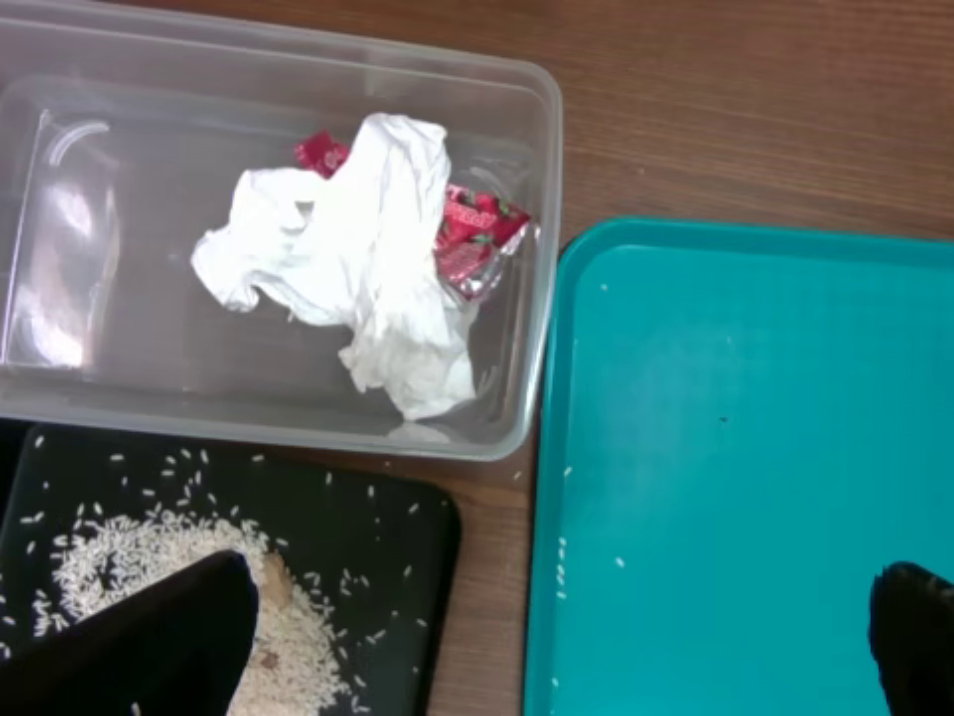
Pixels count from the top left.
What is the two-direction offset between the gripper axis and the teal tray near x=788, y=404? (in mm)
right by 138 mm; down by 129 mm
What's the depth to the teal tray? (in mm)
around 401 mm
